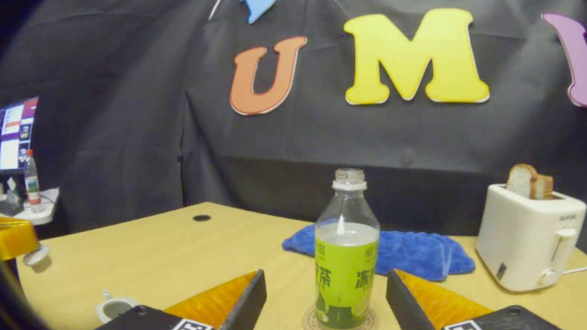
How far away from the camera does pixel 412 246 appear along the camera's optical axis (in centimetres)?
36.4

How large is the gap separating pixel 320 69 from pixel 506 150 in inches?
19.76

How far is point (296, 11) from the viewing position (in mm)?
657

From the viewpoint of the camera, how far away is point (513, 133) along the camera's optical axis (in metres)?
0.309

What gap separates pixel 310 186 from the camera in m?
0.600

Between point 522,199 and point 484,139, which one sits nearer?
point 522,199

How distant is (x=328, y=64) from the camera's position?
1.872 feet

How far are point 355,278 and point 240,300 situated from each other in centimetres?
10.6

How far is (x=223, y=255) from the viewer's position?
39.9cm

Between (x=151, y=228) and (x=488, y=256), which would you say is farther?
(x=151, y=228)

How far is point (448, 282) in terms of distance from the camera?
25.6 cm

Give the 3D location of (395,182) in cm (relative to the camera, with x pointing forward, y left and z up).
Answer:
(46.9, -21.7, -4.3)

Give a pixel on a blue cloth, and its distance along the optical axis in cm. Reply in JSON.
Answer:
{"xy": [417, 253], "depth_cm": 33.4}

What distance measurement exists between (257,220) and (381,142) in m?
0.389

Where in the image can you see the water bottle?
(345, 260)

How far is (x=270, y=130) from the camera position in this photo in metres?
0.669

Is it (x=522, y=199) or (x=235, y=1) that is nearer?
(x=522, y=199)

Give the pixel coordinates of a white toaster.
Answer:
[528, 239]

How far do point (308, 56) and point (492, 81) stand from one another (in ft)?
1.588

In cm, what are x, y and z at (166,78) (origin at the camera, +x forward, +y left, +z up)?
(89.7, 58.8, 43.5)

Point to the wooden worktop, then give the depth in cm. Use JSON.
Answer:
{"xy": [165, 253], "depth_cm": 39.1}
